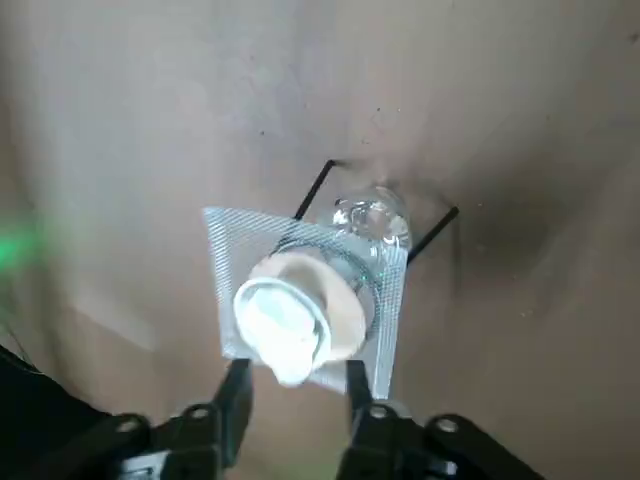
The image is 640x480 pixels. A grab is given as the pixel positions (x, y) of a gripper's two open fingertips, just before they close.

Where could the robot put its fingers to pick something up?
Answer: [[419, 212], [441, 247]]

